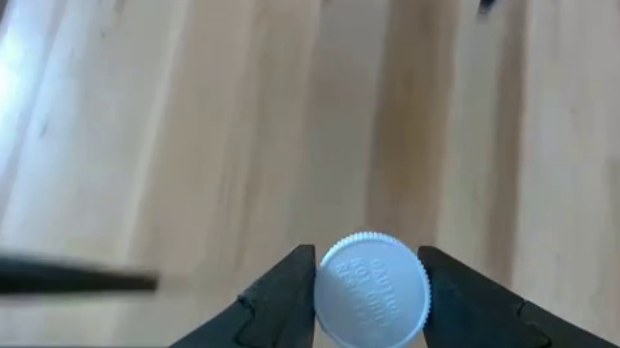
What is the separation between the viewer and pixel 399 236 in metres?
0.24

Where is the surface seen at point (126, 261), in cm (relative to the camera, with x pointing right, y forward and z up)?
(-10.8, 25.4, -5.1)

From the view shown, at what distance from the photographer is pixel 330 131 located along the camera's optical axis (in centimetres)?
26.0

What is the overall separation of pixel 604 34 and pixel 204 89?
0.25 metres

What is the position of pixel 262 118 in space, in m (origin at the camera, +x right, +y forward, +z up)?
(-0.029, 0.268, 0.034)

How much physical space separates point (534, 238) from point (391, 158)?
92 millimetres

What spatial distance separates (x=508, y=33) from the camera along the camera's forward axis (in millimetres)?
263

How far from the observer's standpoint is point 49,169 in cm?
27.7

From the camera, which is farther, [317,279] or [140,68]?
[140,68]

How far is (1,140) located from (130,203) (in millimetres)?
102

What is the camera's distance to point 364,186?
0.25 metres

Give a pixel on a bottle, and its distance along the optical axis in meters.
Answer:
(370, 291), 0.091 meters

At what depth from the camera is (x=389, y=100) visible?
0.26 metres

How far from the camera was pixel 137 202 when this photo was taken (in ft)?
0.86

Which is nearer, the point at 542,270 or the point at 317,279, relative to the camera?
the point at 317,279

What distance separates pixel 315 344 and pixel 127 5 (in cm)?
25.8

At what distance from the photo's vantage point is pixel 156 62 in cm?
28.9

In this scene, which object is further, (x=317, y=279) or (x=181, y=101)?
(x=181, y=101)
